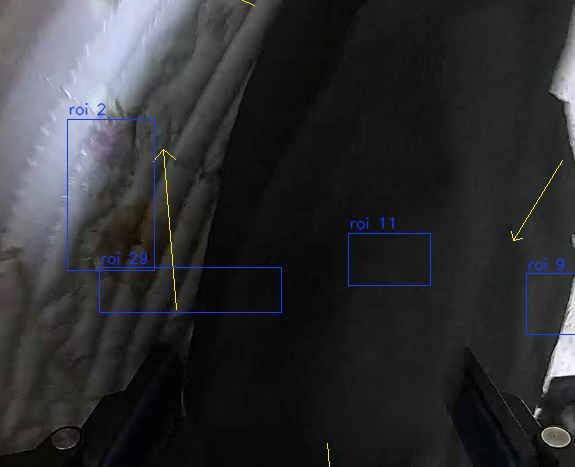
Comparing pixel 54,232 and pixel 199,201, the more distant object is pixel 199,201.
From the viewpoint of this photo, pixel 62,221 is eight centimetres away.
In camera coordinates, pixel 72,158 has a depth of eight centimetres.
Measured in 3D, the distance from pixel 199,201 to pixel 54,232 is four centimetres.
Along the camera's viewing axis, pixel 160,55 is eight centimetres out.
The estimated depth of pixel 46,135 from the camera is seven centimetres.
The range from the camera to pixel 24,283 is seven centimetres.
